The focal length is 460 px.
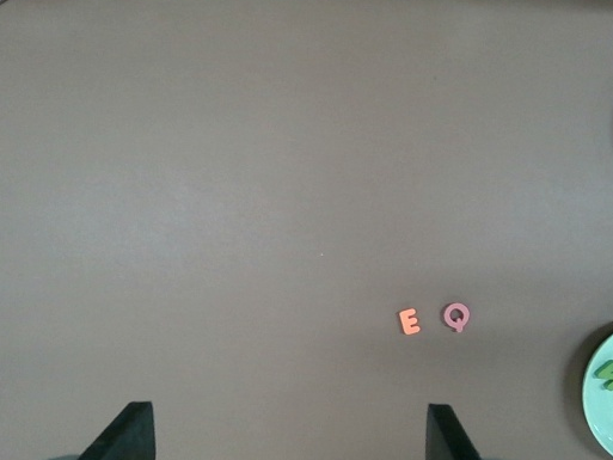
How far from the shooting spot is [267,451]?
0.604 m

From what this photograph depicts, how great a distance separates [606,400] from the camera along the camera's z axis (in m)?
0.591

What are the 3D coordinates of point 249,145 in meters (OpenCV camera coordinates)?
(-0.075, -0.111, 0.621)

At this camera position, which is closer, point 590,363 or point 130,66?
point 590,363

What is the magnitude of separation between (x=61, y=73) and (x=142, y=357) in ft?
1.288

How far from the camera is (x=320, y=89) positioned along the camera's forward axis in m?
0.623

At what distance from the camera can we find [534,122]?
0.615 metres

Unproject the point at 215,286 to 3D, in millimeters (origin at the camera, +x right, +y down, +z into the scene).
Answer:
(-120, 75, 614)

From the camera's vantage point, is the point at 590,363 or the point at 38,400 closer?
the point at 590,363

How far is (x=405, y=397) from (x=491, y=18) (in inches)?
20.41

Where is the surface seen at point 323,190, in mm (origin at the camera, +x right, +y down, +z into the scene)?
(23, -52, 617)

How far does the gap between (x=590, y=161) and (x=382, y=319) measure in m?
0.350

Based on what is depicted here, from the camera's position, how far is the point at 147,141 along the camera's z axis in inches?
24.58

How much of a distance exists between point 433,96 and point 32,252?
571 millimetres

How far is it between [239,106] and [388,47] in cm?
21.3

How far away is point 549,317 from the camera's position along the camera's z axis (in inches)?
23.74

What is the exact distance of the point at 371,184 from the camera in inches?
24.23

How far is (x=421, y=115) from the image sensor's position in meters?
0.618

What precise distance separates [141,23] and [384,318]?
507mm

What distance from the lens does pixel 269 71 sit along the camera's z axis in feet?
2.051
